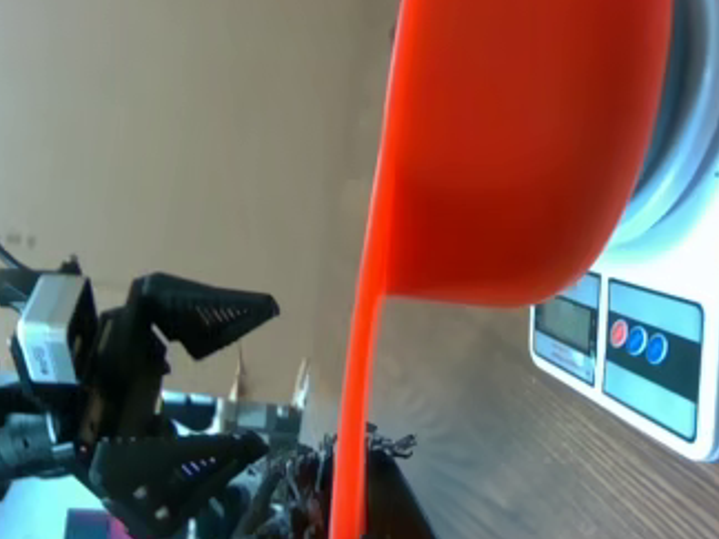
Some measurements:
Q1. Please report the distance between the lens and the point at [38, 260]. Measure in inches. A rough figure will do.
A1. 41

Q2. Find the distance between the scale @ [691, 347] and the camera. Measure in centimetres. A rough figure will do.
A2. 28

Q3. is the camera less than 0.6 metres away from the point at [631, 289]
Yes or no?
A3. Yes.

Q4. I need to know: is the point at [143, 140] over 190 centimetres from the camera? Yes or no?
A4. No.

